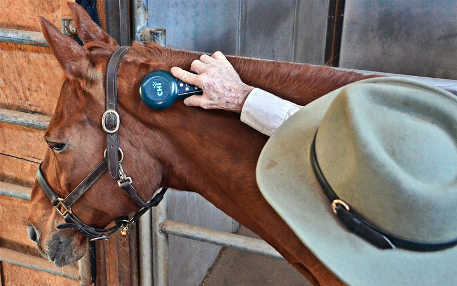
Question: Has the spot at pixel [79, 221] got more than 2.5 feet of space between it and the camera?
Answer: yes

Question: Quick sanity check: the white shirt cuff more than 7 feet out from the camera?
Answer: no

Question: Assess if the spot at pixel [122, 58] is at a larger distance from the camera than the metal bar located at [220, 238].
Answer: no

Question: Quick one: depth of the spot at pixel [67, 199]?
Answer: The camera sees the spot at pixel [67, 199] at a depth of 5.3 feet.

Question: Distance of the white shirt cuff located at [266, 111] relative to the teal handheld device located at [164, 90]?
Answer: Going straight from the teal handheld device located at [164, 90] to the white shirt cuff located at [266, 111] covers 0.8 feet.

